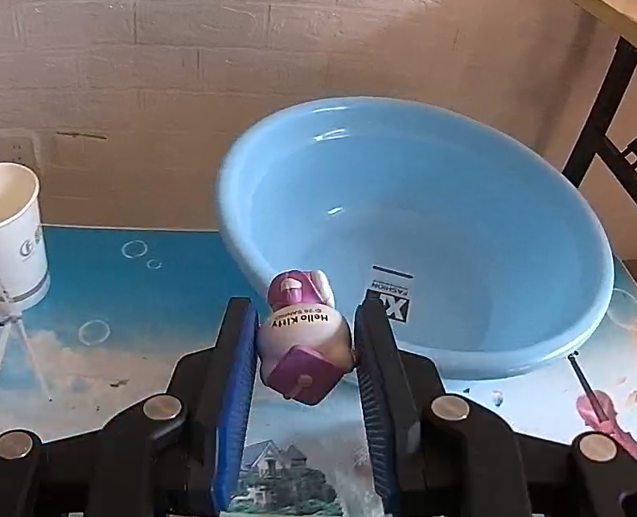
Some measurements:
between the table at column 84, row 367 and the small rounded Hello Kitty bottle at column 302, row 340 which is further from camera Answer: Farther: the table
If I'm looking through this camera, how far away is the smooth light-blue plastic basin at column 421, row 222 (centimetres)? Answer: It's 40.7 cm away.
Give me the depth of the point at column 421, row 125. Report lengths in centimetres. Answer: About 38.7 cm.
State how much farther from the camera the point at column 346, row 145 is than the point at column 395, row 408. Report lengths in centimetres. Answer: I'd say 29.7 cm.
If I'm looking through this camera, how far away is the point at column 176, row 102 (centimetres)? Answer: It's 73.6 cm away.
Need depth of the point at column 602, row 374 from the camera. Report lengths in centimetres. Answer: About 33.4 cm from the camera.
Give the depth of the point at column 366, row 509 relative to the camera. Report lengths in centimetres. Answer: Estimated at 22.4 cm.
